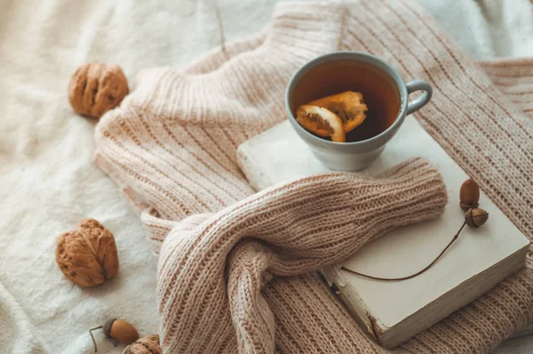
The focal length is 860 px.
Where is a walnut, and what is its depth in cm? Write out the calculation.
Location: (87, 253)
Opposite edges: (80, 222), (95, 285)
Span in the image = sqrt((95 - 80)**2 + (285 - 222)**2) = 65 px
True span ~ 4.5 cm
Distance from the camera = focal length * true span / span in the image = 860 * 4.5 / 65 = 59.5 cm
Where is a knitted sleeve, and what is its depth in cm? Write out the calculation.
Location: (278, 246)
Opposite edges: (161, 310), (433, 169)
Span in the image = sqrt((433 - 161)**2 + (310 - 169)**2) = 306 px
True span ~ 18.9 cm
Distance from the camera = focal length * true span / span in the image = 860 * 18.9 / 306 = 53.1 cm
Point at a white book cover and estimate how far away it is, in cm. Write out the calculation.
Location: (402, 242)
Opposite edges: (248, 140), (482, 293)
Span in the image = sqrt((482 - 248)**2 + (293 - 140)**2) = 280 px
True span ~ 17.7 cm
Distance from the camera = focal length * true span / span in the image = 860 * 17.7 / 280 = 54.4 cm
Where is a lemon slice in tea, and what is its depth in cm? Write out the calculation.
Location: (345, 108)
Opposite edges: (312, 100), (365, 116)
Span in the image = sqrt((365 - 312)**2 + (116 - 100)**2) = 55 px
True span ~ 3.6 cm
Distance from the camera = focal length * true span / span in the image = 860 * 3.6 / 55 = 56.3 cm
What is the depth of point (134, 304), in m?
0.609
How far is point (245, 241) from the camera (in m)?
0.530
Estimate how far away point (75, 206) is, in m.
0.646
